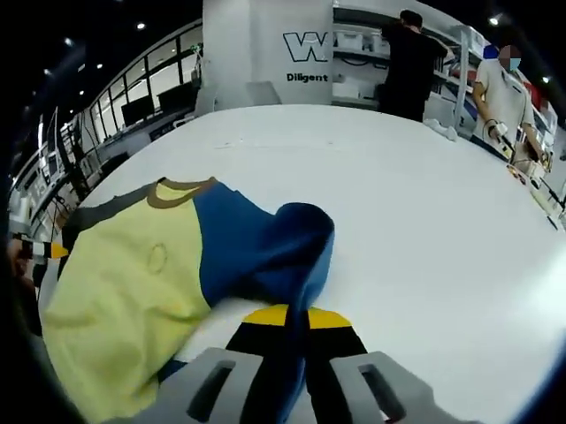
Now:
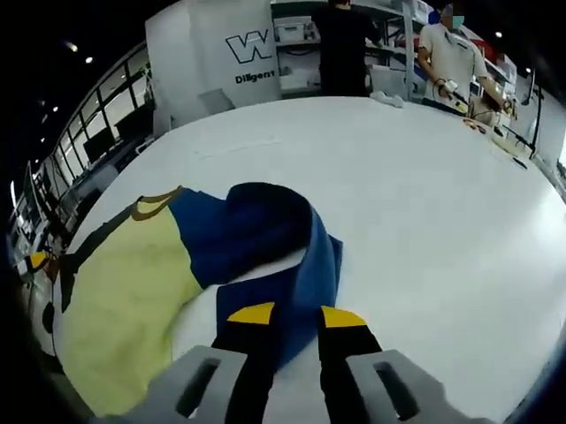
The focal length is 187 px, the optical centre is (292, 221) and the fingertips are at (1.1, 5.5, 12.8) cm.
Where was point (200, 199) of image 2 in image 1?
[235, 201]
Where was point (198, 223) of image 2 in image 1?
[225, 229]
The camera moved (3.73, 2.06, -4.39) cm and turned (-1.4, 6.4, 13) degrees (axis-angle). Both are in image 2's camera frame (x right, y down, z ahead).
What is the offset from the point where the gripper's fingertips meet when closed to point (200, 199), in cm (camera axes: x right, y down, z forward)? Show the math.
Match in image 1: (235, 201)
Lens distortion: too large to triangulate
Estimated depth: about 25.2 cm
Right of the camera: about -13.8 cm
Down from the camera: about -3.3 cm
From the fingertips = (right, down, depth) - fingertips = (-13.8, -3.3, 25.2) - (1.1, 5.5, 12.8) = (-14.9, -8.8, 12.4) cm
If I closed now, would that point be between the fingertips? no
